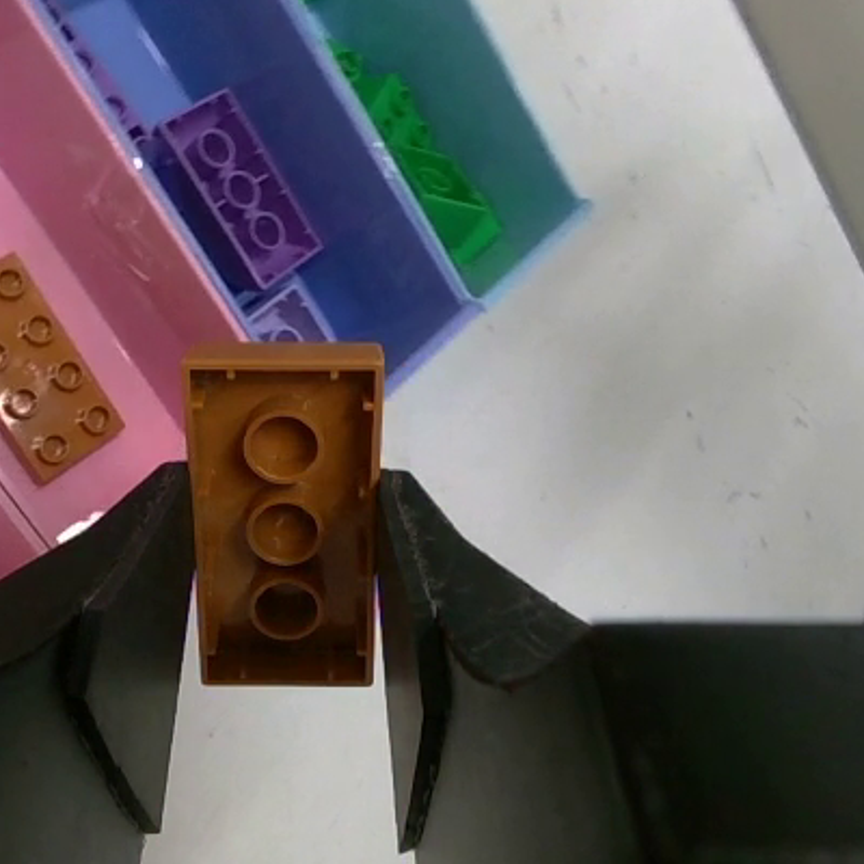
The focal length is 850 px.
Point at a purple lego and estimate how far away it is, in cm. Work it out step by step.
Pixel: (268, 238)
Edges: (184, 113), (281, 276)
Apparent span = sqrt((281 - 184)^2 + (276 - 113)^2) = 190 px
Physical span ≈ 6.3 cm
Distance = focal length * physical span / apparent span = 850 * 6.3 / 190 = 28.2 cm
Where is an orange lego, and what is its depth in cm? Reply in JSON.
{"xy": [281, 415], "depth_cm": 13.9}
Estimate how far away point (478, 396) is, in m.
0.37
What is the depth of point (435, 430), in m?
0.35
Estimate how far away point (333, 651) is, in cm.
15.5
